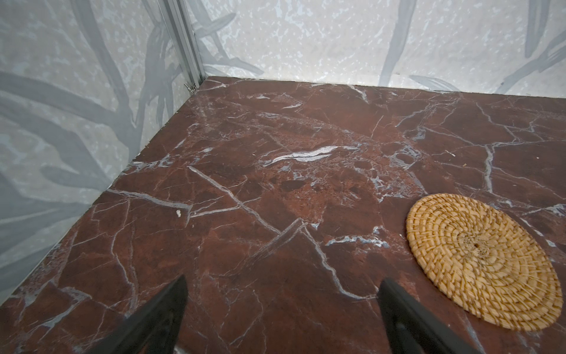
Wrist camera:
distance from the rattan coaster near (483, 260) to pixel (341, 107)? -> about 24.0 centimeters
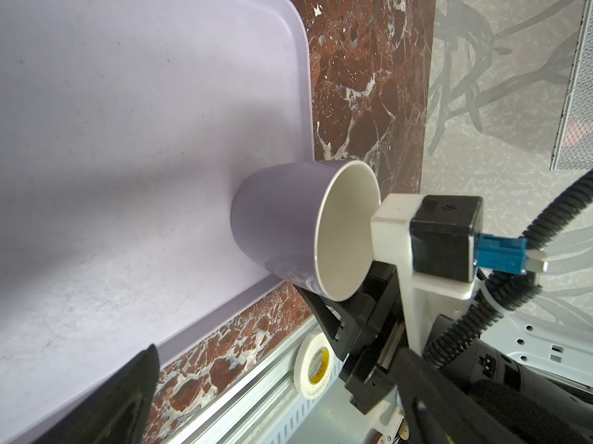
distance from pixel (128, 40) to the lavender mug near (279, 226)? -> about 12.8 centimeters
